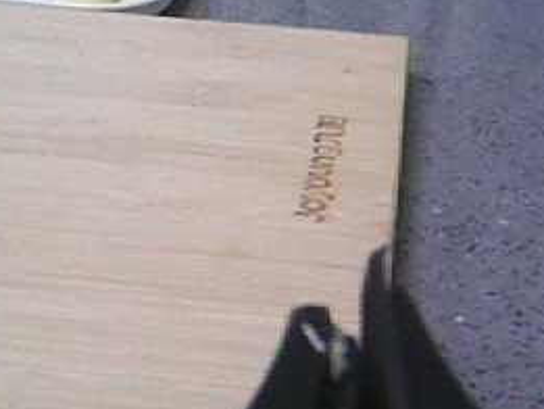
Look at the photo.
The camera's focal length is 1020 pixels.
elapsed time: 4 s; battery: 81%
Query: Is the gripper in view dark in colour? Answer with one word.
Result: Yes
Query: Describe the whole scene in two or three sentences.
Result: A pale wooden board with brown lettering near one edge lies on a speckled grey-purple surface. Dark gripper fingers reach in from the bottom of the photo. Part of a white dish shows at the top left.
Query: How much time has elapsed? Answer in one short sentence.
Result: The elapsed time is 4 s.
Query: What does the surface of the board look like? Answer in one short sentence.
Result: It has a light wood grain with fine streaks running across it.
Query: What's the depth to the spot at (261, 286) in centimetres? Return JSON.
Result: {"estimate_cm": 26.2}
